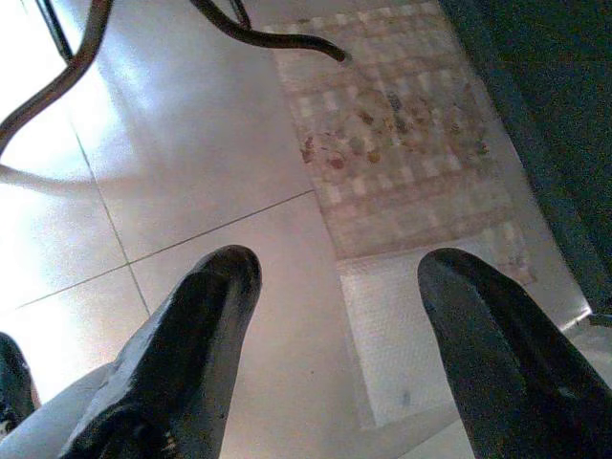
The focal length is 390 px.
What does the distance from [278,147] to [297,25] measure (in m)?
0.252

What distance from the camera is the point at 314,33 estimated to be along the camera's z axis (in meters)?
0.746

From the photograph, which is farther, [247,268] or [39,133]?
[39,133]

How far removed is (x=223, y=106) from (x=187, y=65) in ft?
0.317

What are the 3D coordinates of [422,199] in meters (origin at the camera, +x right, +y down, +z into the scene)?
(0.231, -0.054, 0.748)

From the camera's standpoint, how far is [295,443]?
2.097ft

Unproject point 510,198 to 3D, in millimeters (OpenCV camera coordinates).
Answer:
(431, -60, 795)

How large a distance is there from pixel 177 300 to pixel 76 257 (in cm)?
63.4

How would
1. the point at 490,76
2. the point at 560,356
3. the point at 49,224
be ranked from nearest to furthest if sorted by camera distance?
the point at 560,356 < the point at 49,224 < the point at 490,76

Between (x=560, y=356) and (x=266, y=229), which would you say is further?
(x=266, y=229)

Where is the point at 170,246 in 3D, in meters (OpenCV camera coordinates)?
(-0.222, 0.032, 0.638)

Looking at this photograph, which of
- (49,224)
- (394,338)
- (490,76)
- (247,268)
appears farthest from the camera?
(490,76)

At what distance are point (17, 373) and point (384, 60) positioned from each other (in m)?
0.812

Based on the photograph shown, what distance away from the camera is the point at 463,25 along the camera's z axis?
0.803 m

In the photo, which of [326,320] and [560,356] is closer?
[560,356]

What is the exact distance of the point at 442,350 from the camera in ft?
0.304

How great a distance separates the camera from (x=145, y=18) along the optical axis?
680 mm

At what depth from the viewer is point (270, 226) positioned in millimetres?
678

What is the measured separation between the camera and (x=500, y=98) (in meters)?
0.807

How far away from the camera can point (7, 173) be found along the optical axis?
1.973 ft

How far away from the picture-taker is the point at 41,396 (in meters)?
0.572

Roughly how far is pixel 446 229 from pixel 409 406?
0.337m

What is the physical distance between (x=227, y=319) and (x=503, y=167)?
86.1cm
